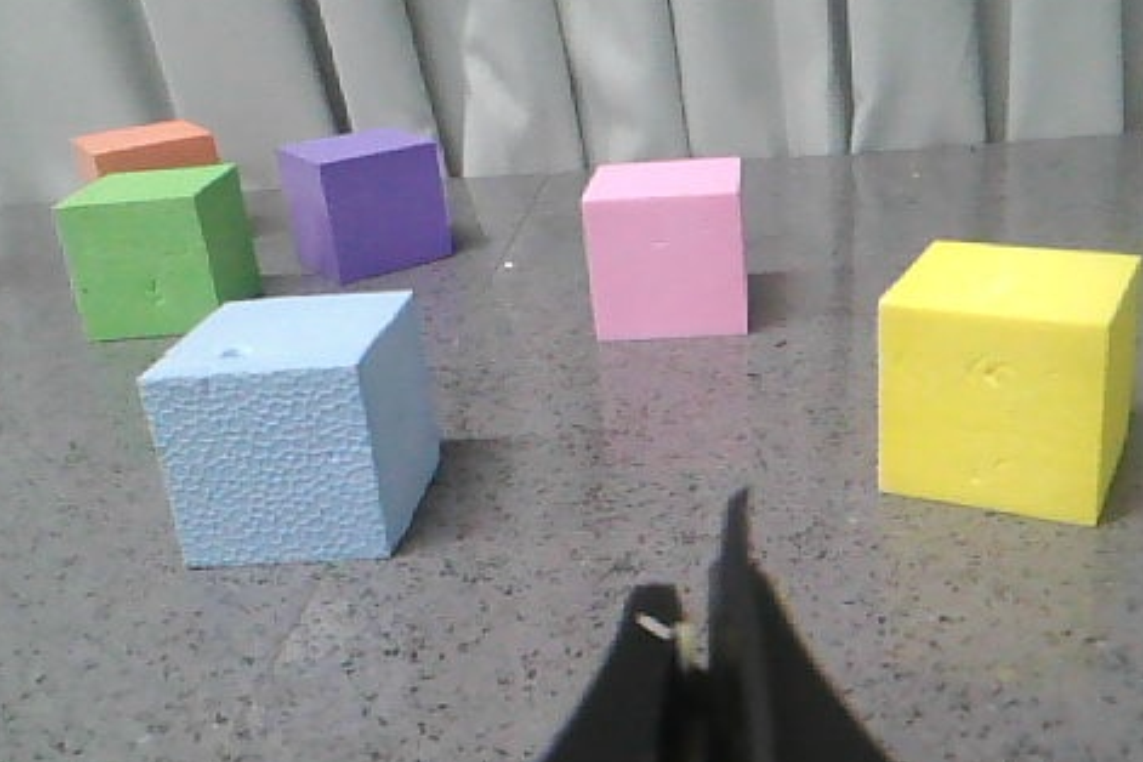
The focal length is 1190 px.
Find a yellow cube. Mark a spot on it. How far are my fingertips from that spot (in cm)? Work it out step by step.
Where the fingertips would meet: at (712, 671), depth ≈ 11.7 cm
Yellow cube: at (1010, 382), depth ≈ 32.3 cm
Forward = object depth - fingertip depth = 32.3 - 11.7 = 20.6 cm
Right of the fingertips ≈ 8.6 cm
Down from the fingertips ≈ -2.1 cm
Total distance = √(forward² + right² + down²) = √(20.6² + 8.6² + (-2.1)²) = 22.4 cm
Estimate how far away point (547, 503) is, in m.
0.36
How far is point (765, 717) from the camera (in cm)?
8.6
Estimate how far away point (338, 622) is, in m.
0.31
